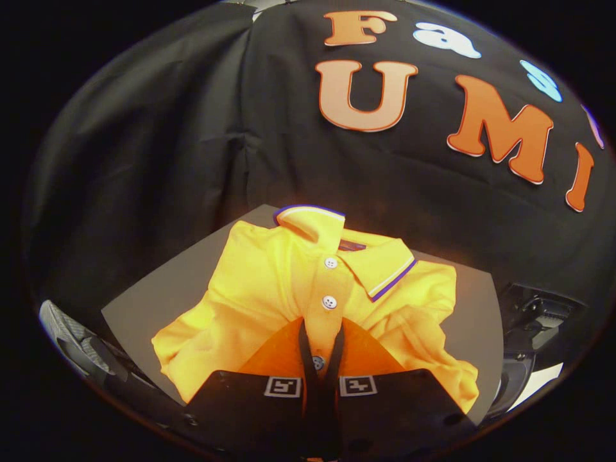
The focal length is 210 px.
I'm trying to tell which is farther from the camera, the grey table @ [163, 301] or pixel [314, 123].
Pixel [314, 123]
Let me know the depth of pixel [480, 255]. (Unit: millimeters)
614 mm
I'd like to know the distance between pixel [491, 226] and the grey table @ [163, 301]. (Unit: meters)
0.92 m
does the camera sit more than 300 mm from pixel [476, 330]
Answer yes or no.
No
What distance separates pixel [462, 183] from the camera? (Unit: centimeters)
55 cm
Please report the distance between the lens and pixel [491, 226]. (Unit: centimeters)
55 cm
